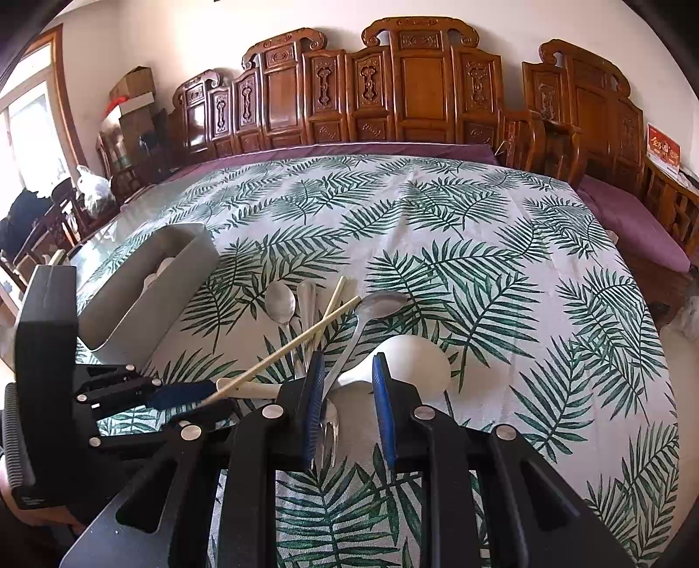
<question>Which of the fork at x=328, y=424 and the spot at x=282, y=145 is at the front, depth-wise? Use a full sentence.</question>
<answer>Between the spot at x=282, y=145 and the fork at x=328, y=424, the nearer to the camera turns out to be the fork at x=328, y=424.</answer>
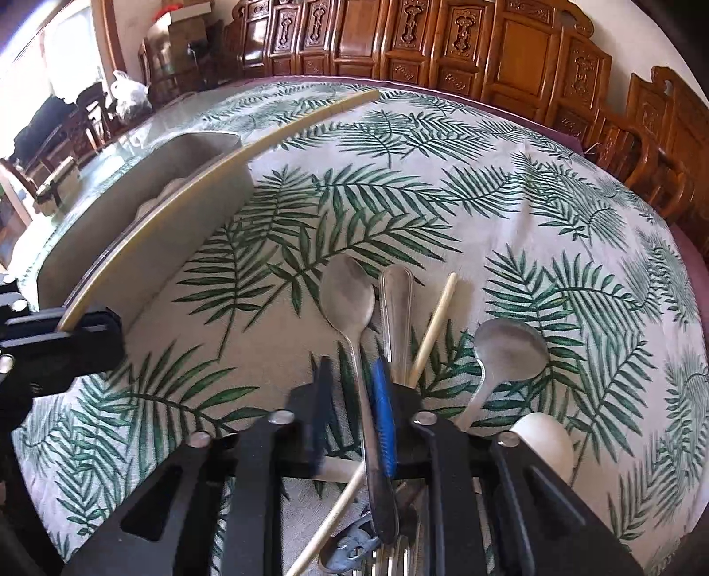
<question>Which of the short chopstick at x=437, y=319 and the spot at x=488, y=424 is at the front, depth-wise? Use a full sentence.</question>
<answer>Between the spot at x=488, y=424 and the short chopstick at x=437, y=319, the nearer to the camera turns out to be the spot at x=488, y=424.</answer>
